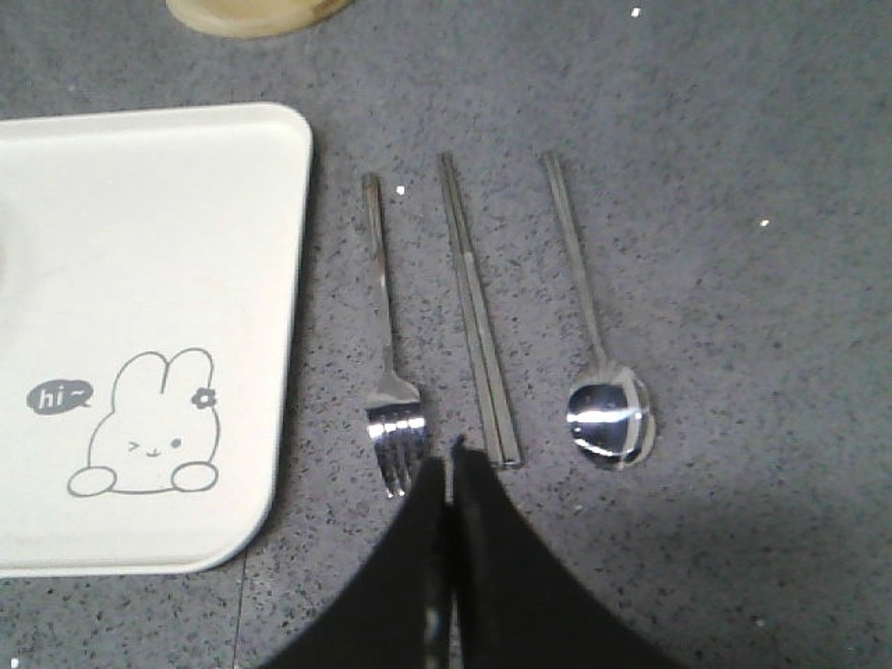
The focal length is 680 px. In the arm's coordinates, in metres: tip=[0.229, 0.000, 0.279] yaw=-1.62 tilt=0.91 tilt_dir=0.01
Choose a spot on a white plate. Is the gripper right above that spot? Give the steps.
White plate: pixel (154, 223)
Going straight down, the gripper lands at: (499, 638)
Offset right in the image ≈ -0.176 m
Offset up in the image ≈ 0.211 m
Image right, in the arm's axes = (cos(yaw), sin(yaw)) = (cos(-1.62), sin(-1.62)) = (-0.049, -0.999)
Image up, in the arm's axes = (-sin(yaw), cos(yaw)) = (0.999, -0.049)
Move = offset right * image right + offset up * image up = -0.176 * (-0.049, -0.999) + 0.211 * (0.999, -0.049) = (0.219, 0.165) m
Target = tip + move = (0.229, 0.000) + (0.219, 0.165) = (0.448, 0.165) m
Distance to move = sqrt(0.219^2 + 0.165^2) = 0.274 m
Lined up (within 0.02 m)? 0.274 >= 0.02, so no
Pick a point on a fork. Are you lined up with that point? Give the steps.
Fork: pixel (397, 428)
Going straight down, the gripper lands at: (499, 638)
Offset right in the image ≈ -0.038 m
Offset up in the image ≈ 0.081 m
Image right, in the arm's axes = (cos(yaw), sin(yaw)) = (cos(-1.62), sin(-1.62)) = (-0.049, -0.999)
Image up, in the arm's axes = (-sin(yaw), cos(yaw)) = (0.999, -0.049)
Move = offset right * image right + offset up * image up = -0.038 * (-0.049, -0.999) + 0.081 * (0.999, -0.049) = (0.083, 0.034) m
Target = tip + move = (0.229, 0.000) + (0.083, 0.034) = (0.312, 0.034) m
Distance to move = sqrt(0.083^2 + 0.034^2) = 0.090 m
Lined up (within 0.02 m)? 0.090 >= 0.02, so no
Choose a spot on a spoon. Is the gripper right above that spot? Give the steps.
Spoon: pixel (611, 424)
Going straight down, the gripper lands at: (499, 638)
Offset right in the image ≈ 0.053 m
Offset up in the image ≈ 0.082 m
Image right, in the arm's axes = (cos(yaw), sin(yaw)) = (cos(-1.62), sin(-1.62)) = (-0.049, -0.999)
Image up, in the arm's axes = (-sin(yaw), cos(yaw)) = (0.999, -0.049)
Move = offset right * image right + offset up * image up = 0.053 * (-0.049, -0.999) + 0.082 * (0.999, -0.049) = (0.079, -0.057) m
Target = tip + move = (0.229, 0.000) + (0.079, -0.057) = (0.308, -0.057) m
Distance to move = sqrt(0.079^2 + (-0.057)^2) = 0.097 m
Lined up (within 0.02 m)? 0.097 >= 0.02, so no
